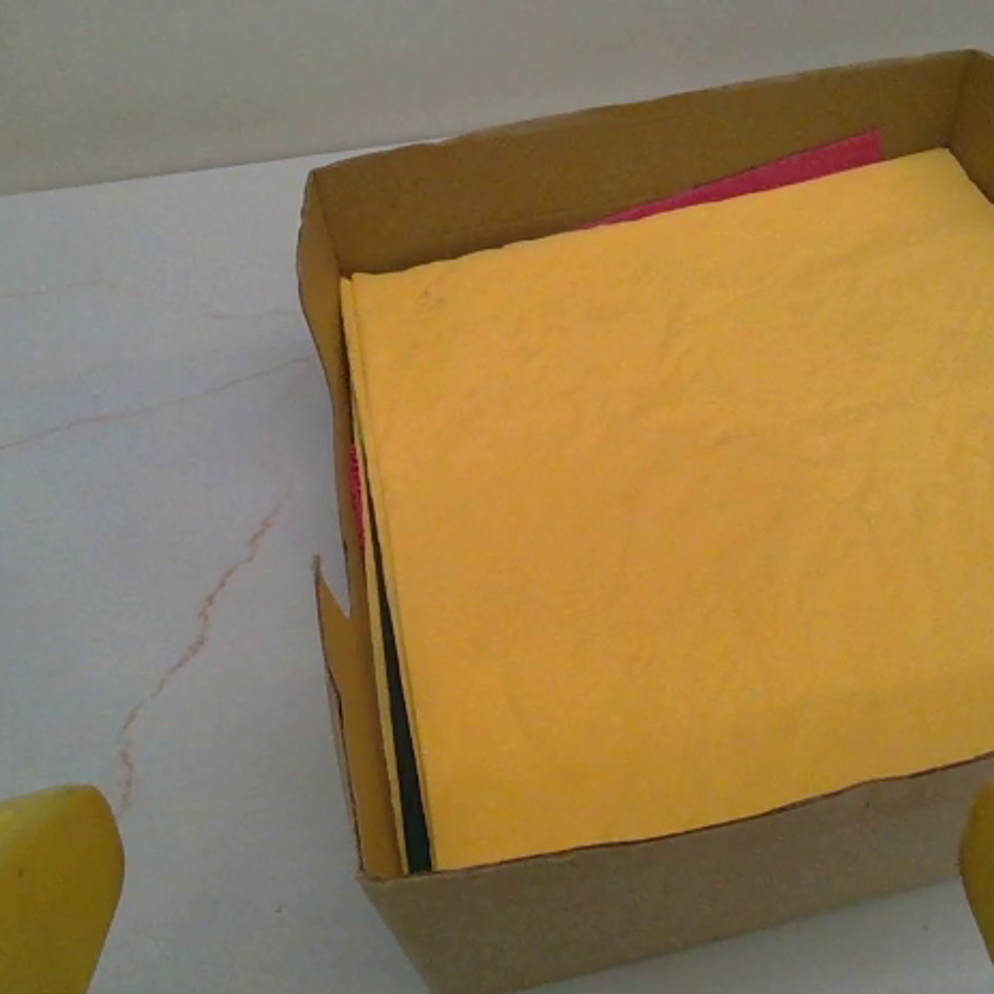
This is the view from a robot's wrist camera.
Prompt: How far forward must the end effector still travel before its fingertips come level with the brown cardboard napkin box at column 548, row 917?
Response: ~12 mm

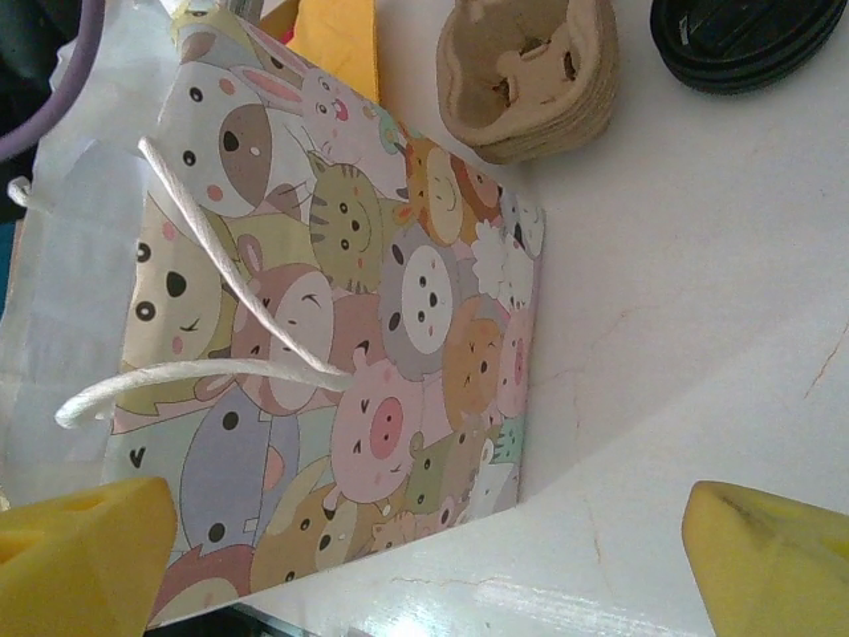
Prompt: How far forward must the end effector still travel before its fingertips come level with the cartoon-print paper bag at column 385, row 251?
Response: ~118 mm

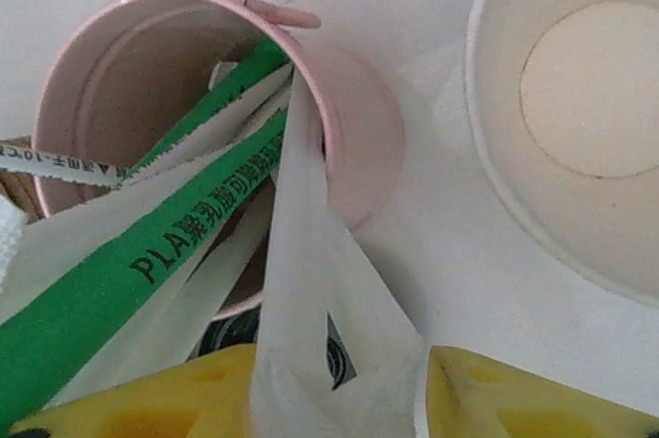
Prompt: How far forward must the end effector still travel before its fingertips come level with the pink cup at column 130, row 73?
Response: ~116 mm

